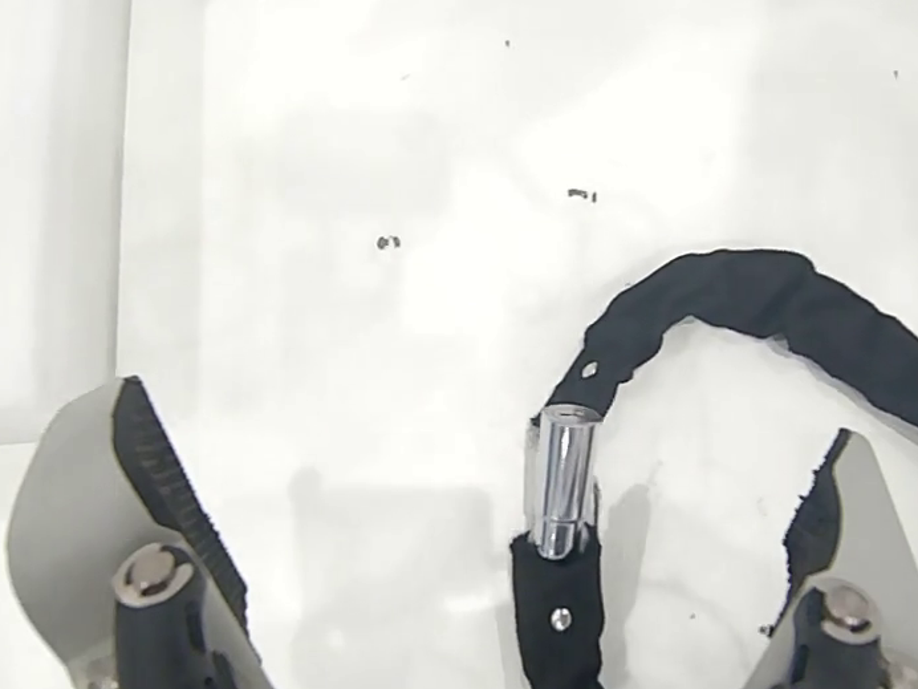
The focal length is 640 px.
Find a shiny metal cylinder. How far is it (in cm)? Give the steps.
Position in the image: (560, 456)
Opposite edges: (555, 559), (568, 405)
Span in pixels = √((568 - 555)² + (559 - 405)²) = 155 px
Real span ≈ 5.0 cm
Depth = focal length · real span / span in pixels = 640 · 5.0 / 155 = 20.6 cm
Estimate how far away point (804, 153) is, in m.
0.27
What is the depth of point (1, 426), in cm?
20.9
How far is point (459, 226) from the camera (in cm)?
25.5
